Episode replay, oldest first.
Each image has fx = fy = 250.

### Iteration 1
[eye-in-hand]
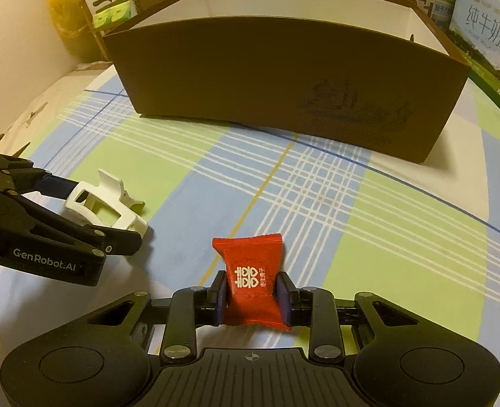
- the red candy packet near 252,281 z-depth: 13.4 centimeters.
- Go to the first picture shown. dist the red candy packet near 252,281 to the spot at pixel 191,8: 41.6 centimeters.
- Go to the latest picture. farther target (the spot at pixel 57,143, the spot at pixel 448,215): The spot at pixel 57,143.

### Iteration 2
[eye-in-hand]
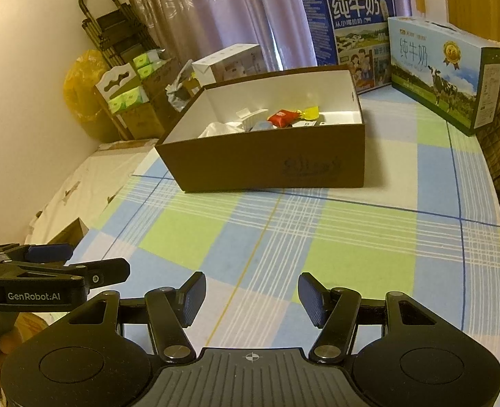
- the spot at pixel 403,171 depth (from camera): 38.7 centimeters.
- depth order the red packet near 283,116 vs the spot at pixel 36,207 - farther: The spot at pixel 36,207.
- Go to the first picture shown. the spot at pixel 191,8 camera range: 32.1 centimeters.
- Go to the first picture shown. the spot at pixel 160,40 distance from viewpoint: 19.5 centimeters.
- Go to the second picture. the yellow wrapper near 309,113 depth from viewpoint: 51.4 centimeters.
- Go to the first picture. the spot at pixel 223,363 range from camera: 5.2 centimeters.
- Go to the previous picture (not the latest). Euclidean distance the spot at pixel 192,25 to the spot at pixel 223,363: 22.8 centimeters.
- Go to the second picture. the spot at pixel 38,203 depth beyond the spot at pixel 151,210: 81.3 centimeters.
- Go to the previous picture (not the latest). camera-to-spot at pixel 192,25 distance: 17.4 centimeters.
